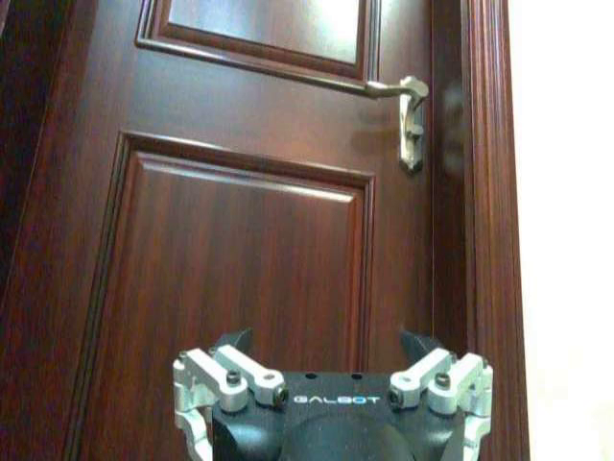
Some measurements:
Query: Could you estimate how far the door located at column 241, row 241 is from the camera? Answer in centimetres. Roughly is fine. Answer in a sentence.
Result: Relative to the camera, the door located at column 241, row 241 sits at a depth of 53cm.
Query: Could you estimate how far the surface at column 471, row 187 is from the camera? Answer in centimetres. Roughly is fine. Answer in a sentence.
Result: Relative to the camera, the surface at column 471, row 187 sits at a depth of 50cm.
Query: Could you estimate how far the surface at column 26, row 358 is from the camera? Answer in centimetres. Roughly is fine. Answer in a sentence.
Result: Relative to the camera, the surface at column 26, row 358 sits at a depth of 46cm.
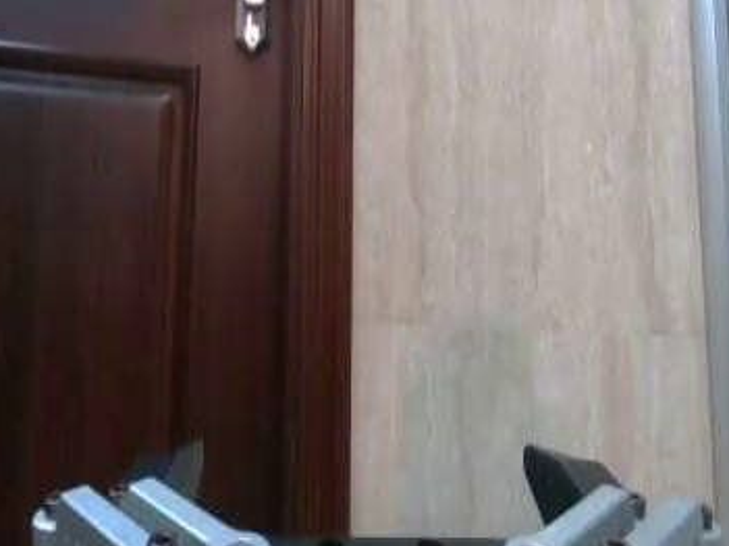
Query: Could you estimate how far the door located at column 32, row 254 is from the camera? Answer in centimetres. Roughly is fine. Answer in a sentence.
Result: Relative to the camera, the door located at column 32, row 254 sits at a depth of 83cm.
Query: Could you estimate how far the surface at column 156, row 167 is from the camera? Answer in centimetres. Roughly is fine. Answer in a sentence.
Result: Relative to the camera, the surface at column 156, row 167 sits at a depth of 88cm.
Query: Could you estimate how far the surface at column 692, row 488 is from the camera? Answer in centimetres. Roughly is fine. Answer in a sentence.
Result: Relative to the camera, the surface at column 692, row 488 sits at a depth of 89cm.
